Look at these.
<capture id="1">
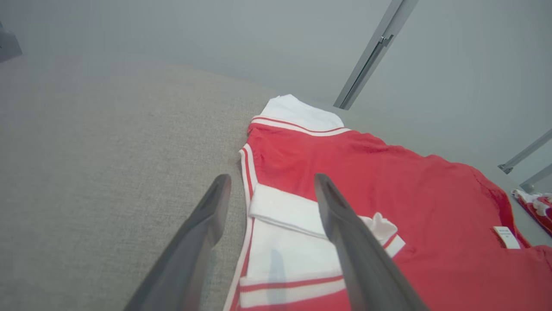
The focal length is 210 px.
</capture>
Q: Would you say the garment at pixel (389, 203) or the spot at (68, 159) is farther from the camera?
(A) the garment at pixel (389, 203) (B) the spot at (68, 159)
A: A
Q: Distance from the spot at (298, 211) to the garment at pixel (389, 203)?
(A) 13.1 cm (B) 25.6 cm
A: A
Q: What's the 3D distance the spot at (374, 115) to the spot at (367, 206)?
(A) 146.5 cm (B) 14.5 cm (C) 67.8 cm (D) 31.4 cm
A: C
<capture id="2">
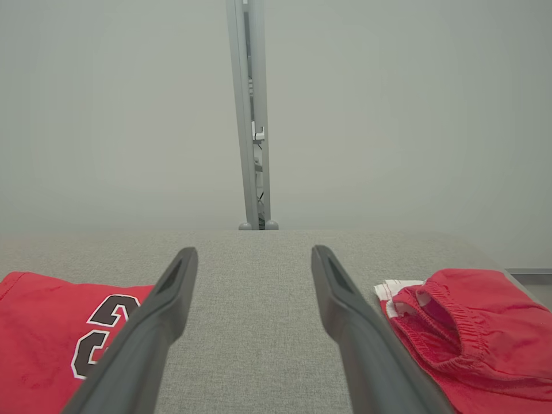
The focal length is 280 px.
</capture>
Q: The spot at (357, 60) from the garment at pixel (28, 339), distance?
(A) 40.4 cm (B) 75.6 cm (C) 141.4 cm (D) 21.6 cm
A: B
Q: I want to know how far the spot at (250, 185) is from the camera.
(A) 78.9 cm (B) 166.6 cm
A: A
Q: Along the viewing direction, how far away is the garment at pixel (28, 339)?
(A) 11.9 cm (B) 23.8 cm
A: B
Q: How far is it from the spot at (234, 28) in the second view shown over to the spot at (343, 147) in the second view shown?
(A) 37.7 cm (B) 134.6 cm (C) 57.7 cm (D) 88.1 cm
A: A
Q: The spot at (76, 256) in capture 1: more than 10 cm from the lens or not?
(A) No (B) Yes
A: B
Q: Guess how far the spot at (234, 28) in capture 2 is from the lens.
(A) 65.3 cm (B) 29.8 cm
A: A
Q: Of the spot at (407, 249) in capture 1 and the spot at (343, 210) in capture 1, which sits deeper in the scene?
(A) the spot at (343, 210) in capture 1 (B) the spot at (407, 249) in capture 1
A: B
